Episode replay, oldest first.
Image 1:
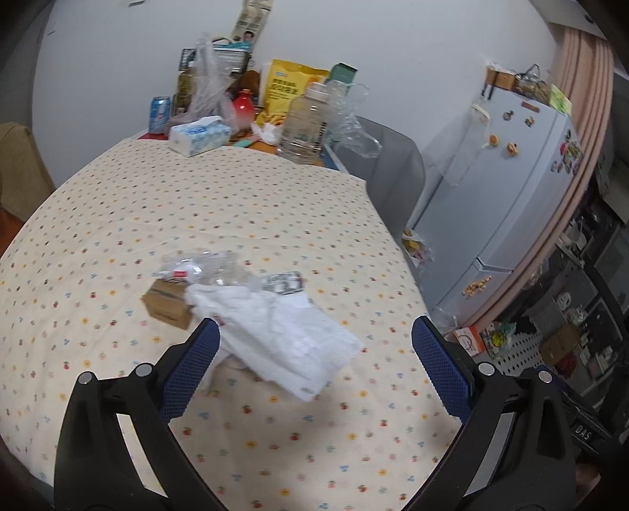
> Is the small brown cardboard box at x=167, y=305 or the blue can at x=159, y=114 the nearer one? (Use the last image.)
The small brown cardboard box.
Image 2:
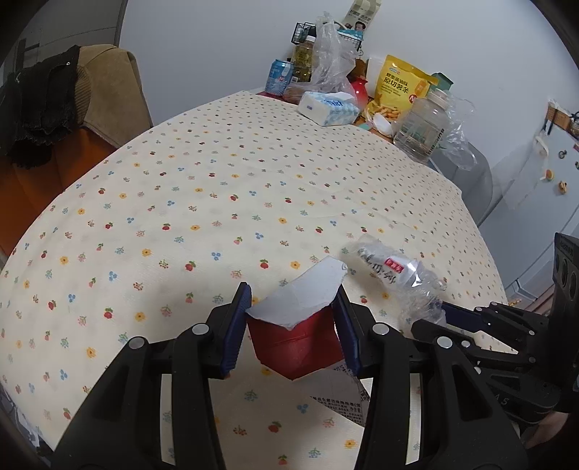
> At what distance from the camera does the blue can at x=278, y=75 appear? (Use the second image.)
20.3 inches.
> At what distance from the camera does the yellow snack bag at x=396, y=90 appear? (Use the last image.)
23.6 inches.
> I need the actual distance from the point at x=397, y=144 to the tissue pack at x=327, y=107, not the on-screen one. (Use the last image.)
10.2 inches.
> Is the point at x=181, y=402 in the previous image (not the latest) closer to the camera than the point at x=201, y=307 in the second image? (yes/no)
Yes.
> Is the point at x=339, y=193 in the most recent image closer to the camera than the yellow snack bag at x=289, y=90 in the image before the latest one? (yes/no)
Yes.
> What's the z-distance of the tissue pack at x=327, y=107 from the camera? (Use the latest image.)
16.6 inches.
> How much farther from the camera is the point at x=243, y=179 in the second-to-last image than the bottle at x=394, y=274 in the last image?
12.3 inches.
